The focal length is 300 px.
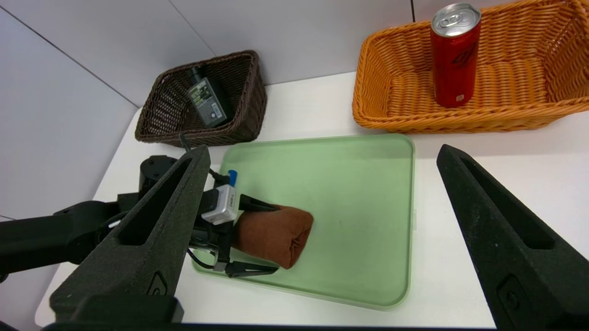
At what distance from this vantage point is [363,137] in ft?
1.712

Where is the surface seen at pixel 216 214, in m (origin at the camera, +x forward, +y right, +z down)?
(0.371, -0.099, 0.058)

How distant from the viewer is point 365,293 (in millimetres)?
409

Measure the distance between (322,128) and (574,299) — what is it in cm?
52.7

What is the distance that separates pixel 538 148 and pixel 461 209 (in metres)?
0.415

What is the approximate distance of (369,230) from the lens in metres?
0.448

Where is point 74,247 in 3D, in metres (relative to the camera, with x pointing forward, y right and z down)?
(0.344, -0.259, 0.093)

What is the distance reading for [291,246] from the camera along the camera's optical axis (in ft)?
1.464

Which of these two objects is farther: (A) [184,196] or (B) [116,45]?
(B) [116,45]

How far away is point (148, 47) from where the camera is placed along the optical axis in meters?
0.665

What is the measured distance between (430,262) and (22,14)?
36.48 inches

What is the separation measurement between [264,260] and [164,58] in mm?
519

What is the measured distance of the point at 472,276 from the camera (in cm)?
36.8

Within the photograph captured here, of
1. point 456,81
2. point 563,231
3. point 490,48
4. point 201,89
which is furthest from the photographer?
point 201,89

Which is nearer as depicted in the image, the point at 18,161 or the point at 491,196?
the point at 491,196

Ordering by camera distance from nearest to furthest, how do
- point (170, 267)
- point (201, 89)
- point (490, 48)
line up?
point (170, 267) → point (490, 48) → point (201, 89)

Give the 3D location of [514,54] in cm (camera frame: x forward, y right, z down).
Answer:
(46.2, 34.1, -17.8)

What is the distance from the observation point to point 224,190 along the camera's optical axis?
1.252ft

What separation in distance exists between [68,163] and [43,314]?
1.153 ft

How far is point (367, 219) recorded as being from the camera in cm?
45.7

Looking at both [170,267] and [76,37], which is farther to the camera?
[76,37]

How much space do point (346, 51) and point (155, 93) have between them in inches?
17.69

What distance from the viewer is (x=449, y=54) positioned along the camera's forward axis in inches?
14.95
